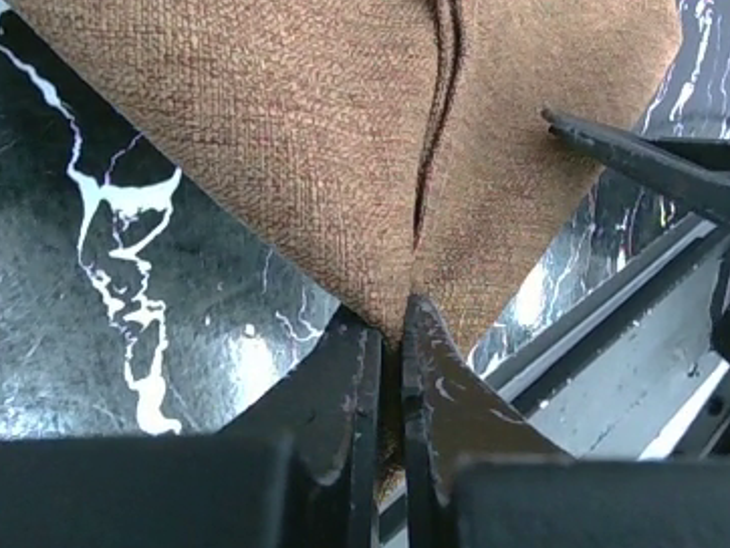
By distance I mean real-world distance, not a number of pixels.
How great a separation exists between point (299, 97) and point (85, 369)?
0.084 m

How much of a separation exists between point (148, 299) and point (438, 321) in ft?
0.274

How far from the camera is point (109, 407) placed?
0.190 metres

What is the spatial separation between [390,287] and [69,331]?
0.252ft

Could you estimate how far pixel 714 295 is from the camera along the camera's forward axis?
493 mm

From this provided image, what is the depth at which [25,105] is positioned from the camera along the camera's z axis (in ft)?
0.484

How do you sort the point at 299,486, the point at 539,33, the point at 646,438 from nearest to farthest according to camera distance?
the point at 299,486 → the point at 539,33 → the point at 646,438

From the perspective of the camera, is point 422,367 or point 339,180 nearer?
point 422,367

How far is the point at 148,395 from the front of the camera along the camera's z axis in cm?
19.7

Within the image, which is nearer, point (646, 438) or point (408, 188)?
point (408, 188)

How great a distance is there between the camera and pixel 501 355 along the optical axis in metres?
0.320

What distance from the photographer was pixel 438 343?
115 mm

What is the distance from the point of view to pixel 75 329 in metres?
0.175

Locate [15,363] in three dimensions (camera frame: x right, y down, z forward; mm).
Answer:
(-72, 18, 168)

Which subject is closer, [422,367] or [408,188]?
[422,367]

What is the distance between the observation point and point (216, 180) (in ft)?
0.436

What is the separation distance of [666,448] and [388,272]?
1.484ft

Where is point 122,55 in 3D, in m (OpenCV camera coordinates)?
(-0.037, -0.034, 0.120)

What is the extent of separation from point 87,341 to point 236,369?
4.7 cm

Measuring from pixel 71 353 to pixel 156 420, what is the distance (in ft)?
0.110

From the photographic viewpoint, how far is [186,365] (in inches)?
7.95

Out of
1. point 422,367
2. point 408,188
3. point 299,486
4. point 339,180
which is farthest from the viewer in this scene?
point 408,188

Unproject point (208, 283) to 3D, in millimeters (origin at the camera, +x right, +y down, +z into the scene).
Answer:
(-38, 2, 196)
